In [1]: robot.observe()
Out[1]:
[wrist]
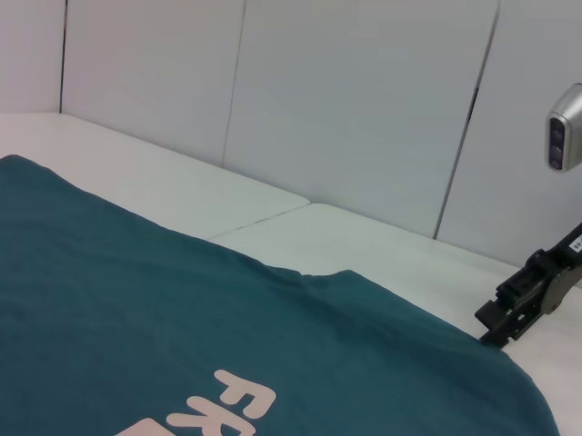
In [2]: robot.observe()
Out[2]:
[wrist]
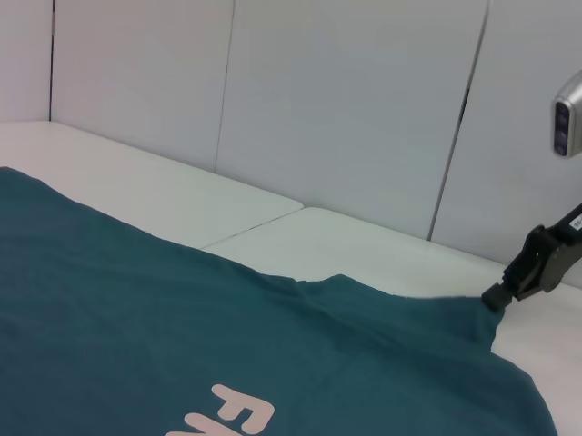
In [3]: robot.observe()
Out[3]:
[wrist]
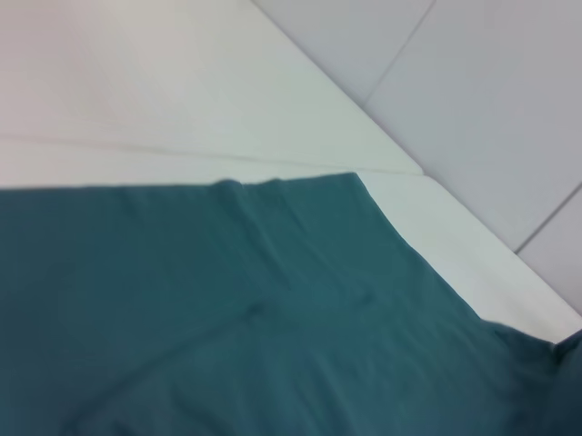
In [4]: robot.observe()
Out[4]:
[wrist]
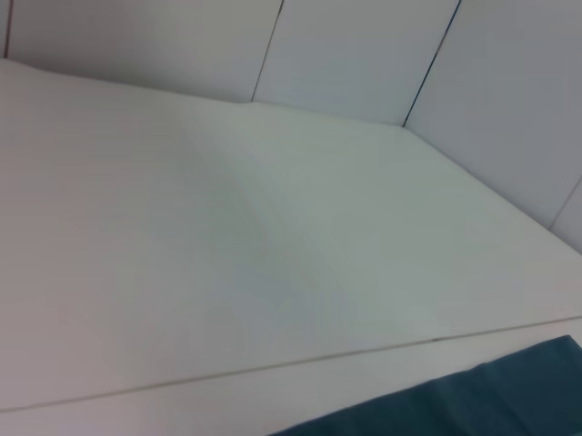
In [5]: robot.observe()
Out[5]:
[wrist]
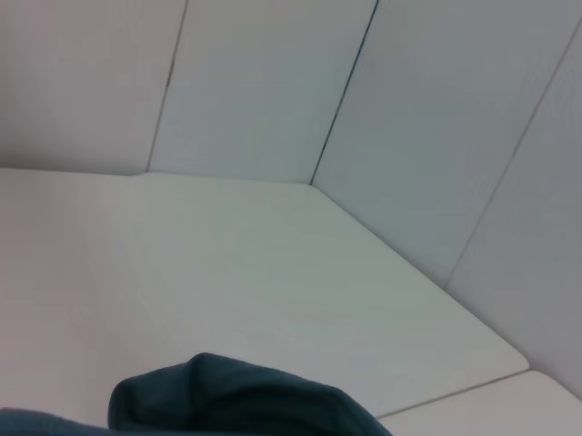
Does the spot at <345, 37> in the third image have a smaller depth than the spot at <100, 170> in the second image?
no
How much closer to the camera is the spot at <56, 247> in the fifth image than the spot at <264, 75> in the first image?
212 millimeters
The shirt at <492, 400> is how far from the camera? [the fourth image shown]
485 millimeters
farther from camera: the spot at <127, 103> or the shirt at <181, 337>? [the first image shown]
the spot at <127, 103>
